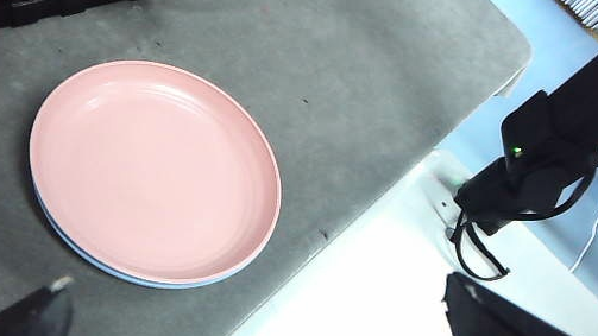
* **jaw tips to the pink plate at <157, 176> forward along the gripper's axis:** 0.311 meters
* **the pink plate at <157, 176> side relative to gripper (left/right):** left
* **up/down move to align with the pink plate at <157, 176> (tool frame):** 0.097 meters down
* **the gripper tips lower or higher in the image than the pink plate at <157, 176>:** lower
